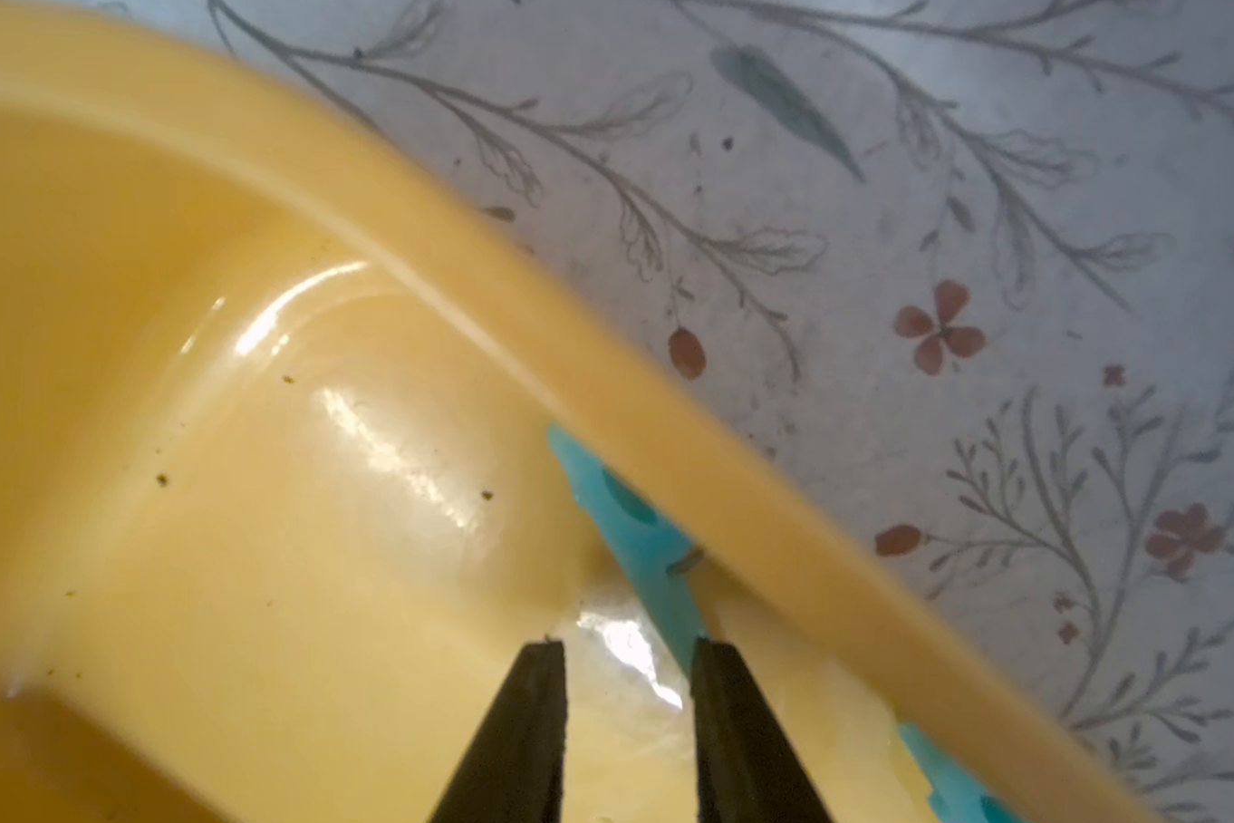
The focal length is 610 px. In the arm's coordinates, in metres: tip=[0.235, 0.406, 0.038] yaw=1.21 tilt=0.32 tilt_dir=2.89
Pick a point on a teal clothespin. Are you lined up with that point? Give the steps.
Teal clothespin: at (633, 522)
Going straight down, the gripper lands at: (632, 627)
Offset right in the picture ≈ 0.001 m
Offset up in the picture ≈ 0.024 m
Picture right, in the arm's axes = (cos(yaw), sin(yaw)) = (cos(1.21), sin(1.21)) = (0.353, 0.936)
Picture up, in the arm's axes = (-sin(yaw), cos(yaw)) = (-0.936, 0.353)
Move = offset right · picture right + offset up · picture up = 0.001 · (0.353, 0.936) + 0.024 · (-0.936, 0.353) = (-0.022, 0.009) m
Target = tip + move = (0.235, 0.406) + (-0.022, 0.009) = (0.213, 0.415) m
Distance to move = √((-0.022)² + 0.009²) = 0.024 m
Lined up (within 0.02 m)? 0.024 ≥ 0.02, so no
